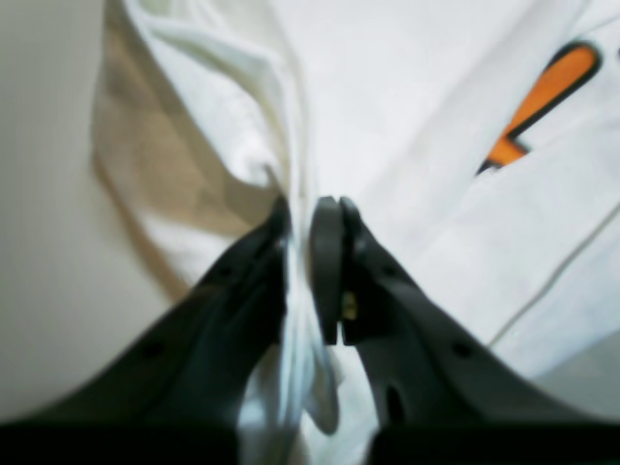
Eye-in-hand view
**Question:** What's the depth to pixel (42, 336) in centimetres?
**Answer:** Approximately 19.0 cm.

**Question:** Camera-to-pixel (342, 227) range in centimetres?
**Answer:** 10.3 cm or so.

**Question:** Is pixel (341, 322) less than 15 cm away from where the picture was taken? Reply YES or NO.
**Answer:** YES

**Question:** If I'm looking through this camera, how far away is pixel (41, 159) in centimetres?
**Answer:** The camera is 18.3 cm from pixel (41, 159).

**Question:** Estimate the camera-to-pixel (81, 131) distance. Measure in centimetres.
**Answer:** 17.9 cm or so.

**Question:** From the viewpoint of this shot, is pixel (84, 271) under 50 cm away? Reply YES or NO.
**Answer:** YES

